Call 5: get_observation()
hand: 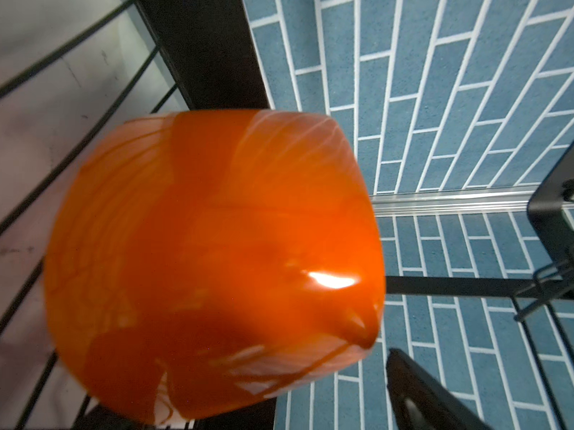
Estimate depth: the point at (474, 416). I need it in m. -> That's 0.065 m.
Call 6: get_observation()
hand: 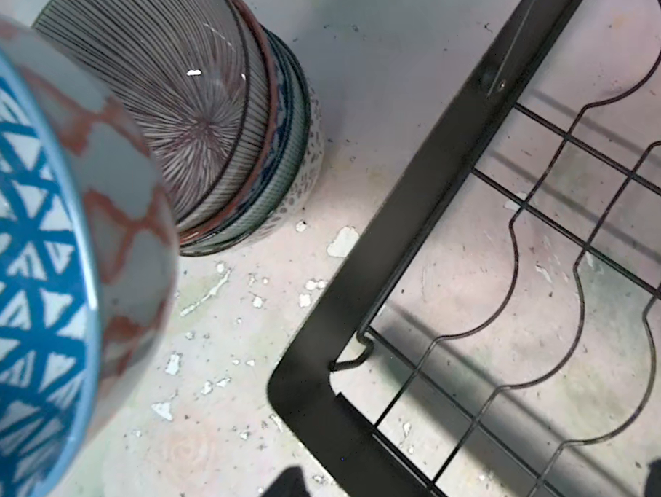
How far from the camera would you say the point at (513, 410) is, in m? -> Roughly 0.230 m.
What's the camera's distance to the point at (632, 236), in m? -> Close to 0.207 m.
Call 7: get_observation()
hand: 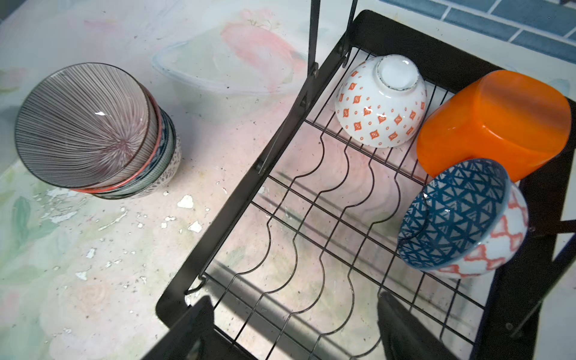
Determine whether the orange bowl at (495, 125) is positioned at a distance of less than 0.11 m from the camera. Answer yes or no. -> no
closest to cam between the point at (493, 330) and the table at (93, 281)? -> That's the point at (493, 330).
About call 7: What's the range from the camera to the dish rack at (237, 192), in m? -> Maybe 0.208 m.
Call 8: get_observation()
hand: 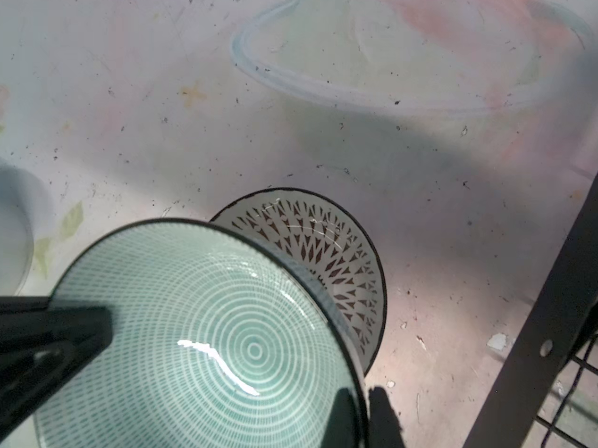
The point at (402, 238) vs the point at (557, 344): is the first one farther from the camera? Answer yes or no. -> yes
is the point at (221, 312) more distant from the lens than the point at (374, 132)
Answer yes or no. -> no
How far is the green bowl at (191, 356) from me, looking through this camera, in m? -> Maybe 0.147 m.
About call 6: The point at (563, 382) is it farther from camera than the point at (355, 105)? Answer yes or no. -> no
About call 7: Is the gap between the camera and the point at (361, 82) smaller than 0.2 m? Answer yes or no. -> no
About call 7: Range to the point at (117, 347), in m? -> It's about 0.227 m away.
